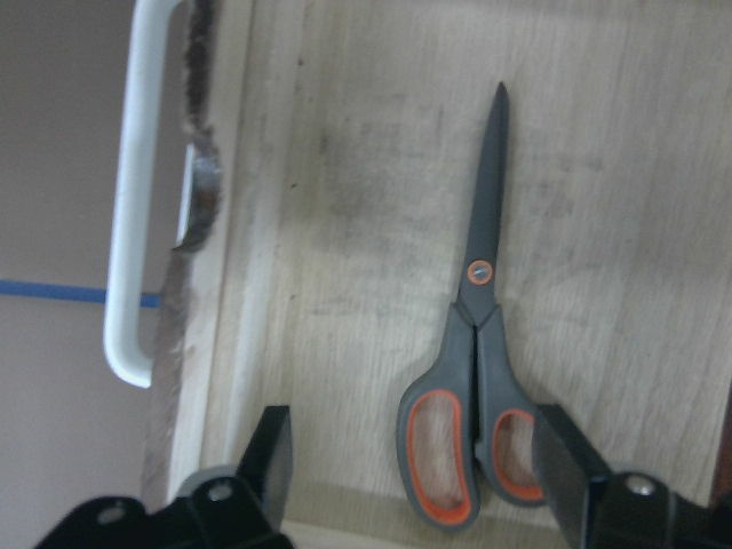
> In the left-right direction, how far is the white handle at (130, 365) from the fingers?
left 4.2 in
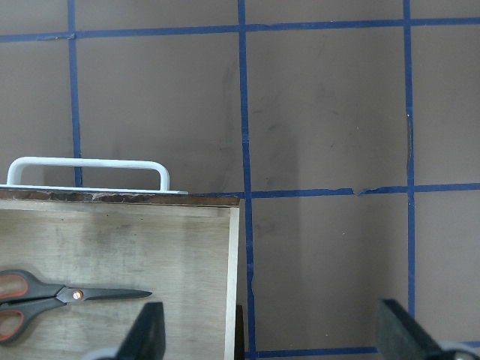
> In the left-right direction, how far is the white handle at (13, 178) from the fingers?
left 9.8 in
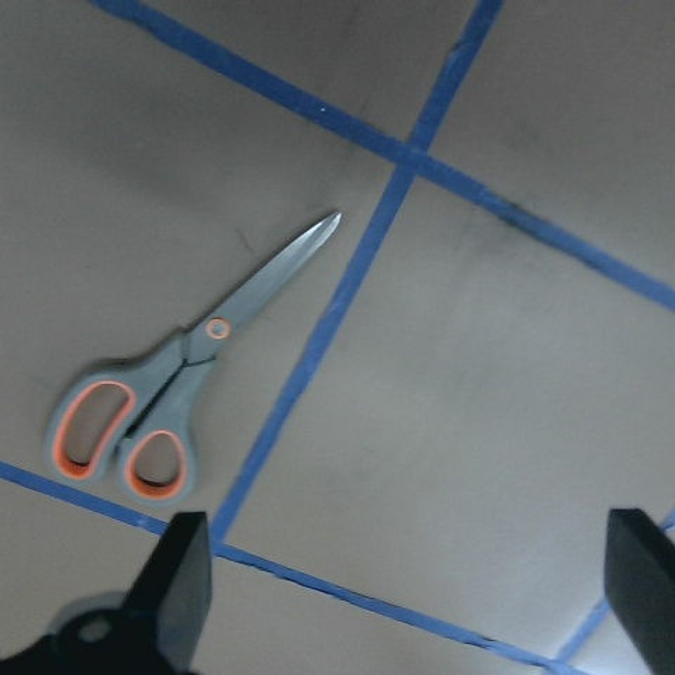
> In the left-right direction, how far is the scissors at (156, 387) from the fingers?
left 4.2 in
